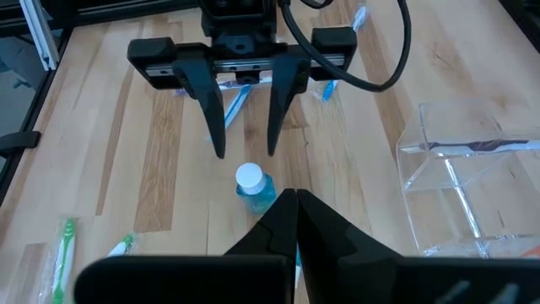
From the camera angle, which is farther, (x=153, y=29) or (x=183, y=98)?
(x=153, y=29)

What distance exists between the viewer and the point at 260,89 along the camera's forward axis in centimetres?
38.7

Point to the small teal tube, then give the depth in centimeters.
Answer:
[254,187], 22.9 centimeters

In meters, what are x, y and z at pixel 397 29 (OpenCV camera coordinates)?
(0.195, -0.189, 0.413)

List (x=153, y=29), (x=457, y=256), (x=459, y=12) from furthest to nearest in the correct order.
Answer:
1. (x=153, y=29)
2. (x=459, y=12)
3. (x=457, y=256)

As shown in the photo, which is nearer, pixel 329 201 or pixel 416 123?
pixel 329 201

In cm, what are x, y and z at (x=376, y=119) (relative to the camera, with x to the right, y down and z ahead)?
(13.5, -4.3, 34.5)

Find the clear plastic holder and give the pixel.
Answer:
(472, 181)

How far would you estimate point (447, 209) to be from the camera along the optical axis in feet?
0.934

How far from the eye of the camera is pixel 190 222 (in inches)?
12.20

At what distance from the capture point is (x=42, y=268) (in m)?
0.304

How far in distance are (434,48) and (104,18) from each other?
0.563 metres

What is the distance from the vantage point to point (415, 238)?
0.275 meters

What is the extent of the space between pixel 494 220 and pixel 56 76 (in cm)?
64.1

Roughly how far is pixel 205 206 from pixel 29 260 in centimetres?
21.0

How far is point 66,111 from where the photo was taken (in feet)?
1.349

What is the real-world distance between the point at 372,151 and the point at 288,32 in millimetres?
240

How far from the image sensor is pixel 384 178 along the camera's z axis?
30.8cm

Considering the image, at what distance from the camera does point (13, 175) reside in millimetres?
368
